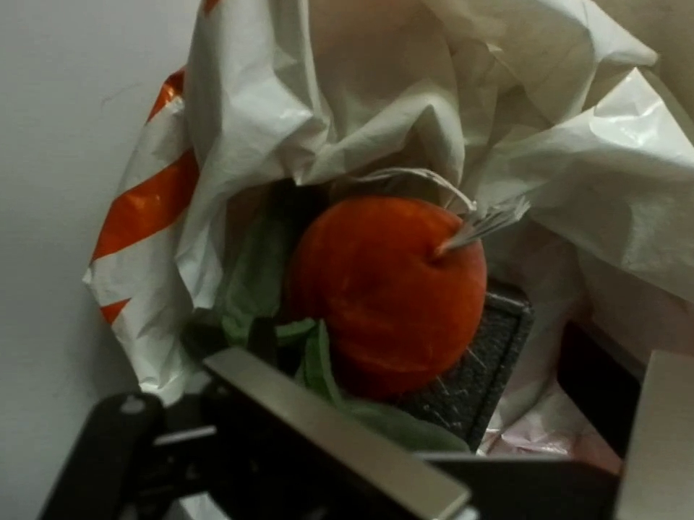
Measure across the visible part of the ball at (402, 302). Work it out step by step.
True size ≈ 7.4 cm
Edges: (328, 209), (453, 366)
Size in pixels = √((453 - 328)² + (366 - 209)²) = 201 px
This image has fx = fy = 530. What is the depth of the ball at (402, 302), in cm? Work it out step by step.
Distance = focal length · true size / size in pixels = 530 · 7.4 / 201 = 19.5 cm
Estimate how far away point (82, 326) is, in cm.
30.8
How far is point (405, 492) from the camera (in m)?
0.074
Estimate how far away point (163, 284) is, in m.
0.242
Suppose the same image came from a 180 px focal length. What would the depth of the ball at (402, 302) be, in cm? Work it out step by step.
Distance = focal length · true size / size in pixels = 180 · 7.4 / 201 = 6.6 cm
